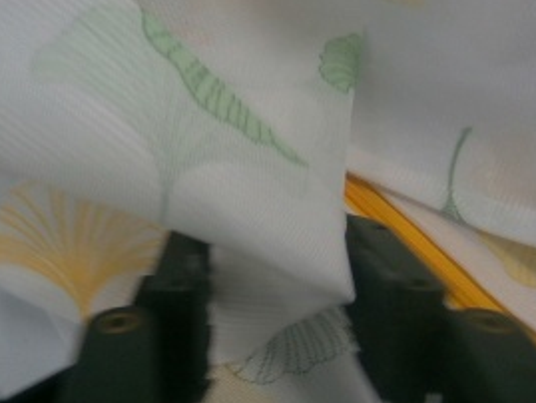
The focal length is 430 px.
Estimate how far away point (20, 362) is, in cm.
10.0
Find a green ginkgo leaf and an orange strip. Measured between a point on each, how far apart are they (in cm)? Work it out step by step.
Green ginkgo leaf: pixel (341, 50), depth ≈ 15.0 cm
Orange strip: pixel (369, 202), depth ≈ 11.7 cm
Difference across the image ≈ 5.5 cm
Depth difference = 15.0 - 11.7 = 3.3 cm
Total distance = √(difference across the image² + depth difference²) = √(5.5² + 3.3²) = 6.4 cm
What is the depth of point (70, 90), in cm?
8.3
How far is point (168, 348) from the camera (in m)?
0.07
